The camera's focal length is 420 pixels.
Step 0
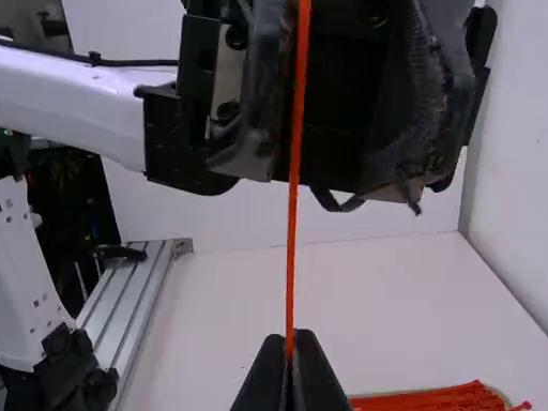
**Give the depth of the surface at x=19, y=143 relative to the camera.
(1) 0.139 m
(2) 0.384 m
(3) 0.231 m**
2

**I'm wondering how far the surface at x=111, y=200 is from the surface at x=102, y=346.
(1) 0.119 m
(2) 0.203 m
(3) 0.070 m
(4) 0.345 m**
4

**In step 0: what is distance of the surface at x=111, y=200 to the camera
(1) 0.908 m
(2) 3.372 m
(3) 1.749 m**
1

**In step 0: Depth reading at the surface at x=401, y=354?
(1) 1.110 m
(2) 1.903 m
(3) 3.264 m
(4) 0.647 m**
4

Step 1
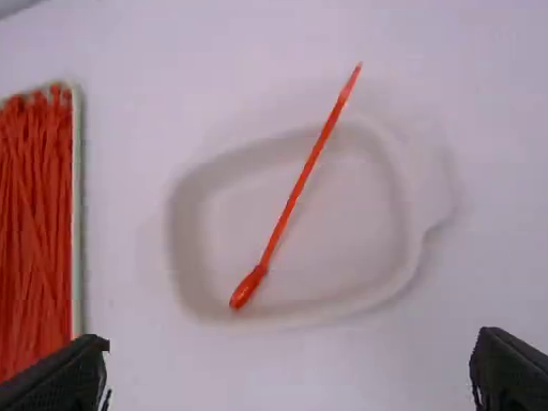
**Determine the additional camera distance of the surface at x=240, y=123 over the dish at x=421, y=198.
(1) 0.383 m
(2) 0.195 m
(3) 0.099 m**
3

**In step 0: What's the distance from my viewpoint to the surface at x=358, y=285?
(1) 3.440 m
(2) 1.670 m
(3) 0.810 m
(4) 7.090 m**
3

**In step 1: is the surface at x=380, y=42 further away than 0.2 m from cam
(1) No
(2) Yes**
2

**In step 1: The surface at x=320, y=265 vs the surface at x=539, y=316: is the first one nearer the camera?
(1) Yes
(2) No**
2

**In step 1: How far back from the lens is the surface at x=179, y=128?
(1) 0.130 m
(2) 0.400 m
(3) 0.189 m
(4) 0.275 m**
2

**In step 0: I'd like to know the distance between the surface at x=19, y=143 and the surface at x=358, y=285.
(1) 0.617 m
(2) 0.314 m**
1

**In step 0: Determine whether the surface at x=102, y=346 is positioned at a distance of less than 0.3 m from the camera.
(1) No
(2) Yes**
1

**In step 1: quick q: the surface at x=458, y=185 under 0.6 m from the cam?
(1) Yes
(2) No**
1

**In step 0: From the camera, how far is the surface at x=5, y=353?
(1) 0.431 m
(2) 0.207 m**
1

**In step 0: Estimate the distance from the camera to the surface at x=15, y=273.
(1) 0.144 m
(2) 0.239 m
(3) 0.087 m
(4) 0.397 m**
4

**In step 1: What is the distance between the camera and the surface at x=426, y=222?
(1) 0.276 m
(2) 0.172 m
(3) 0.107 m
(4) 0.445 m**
1

